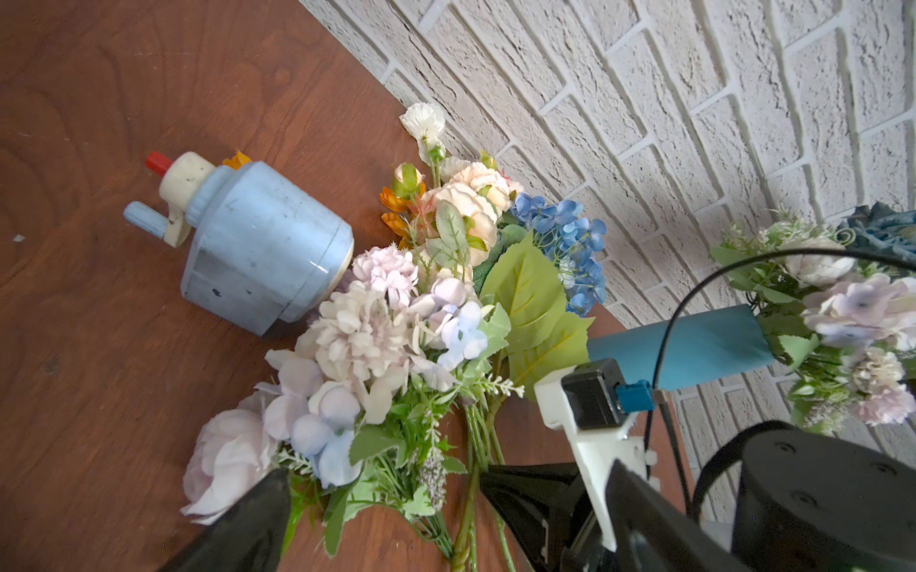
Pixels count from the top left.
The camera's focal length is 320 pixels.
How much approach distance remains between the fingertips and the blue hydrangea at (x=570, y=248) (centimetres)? 33.8 cm from the fingertips.
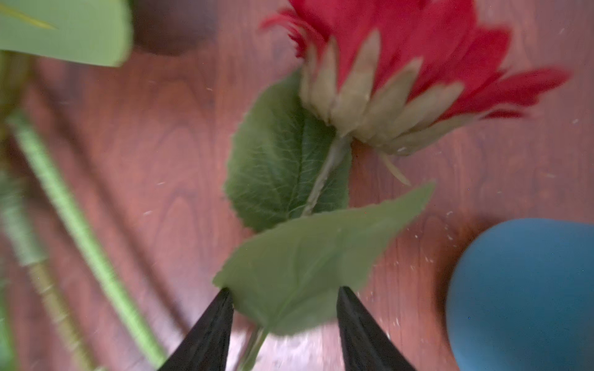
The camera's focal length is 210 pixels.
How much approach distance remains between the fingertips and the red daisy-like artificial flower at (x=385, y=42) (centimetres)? 0.7 cm from the fingertips.
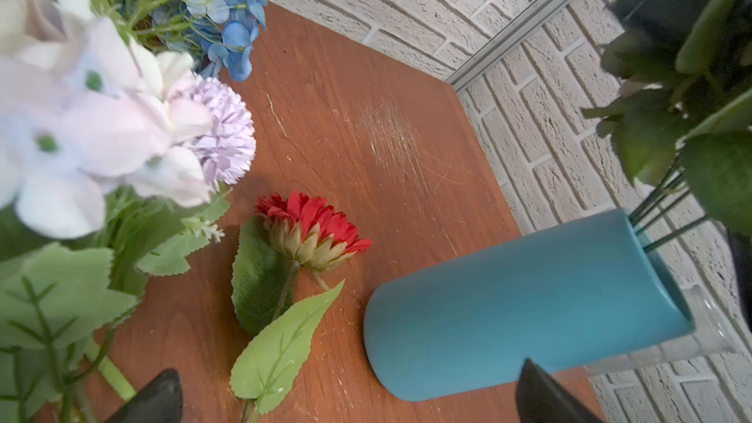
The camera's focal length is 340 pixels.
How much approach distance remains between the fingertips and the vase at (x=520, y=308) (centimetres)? 9.9 cm from the fingertips.
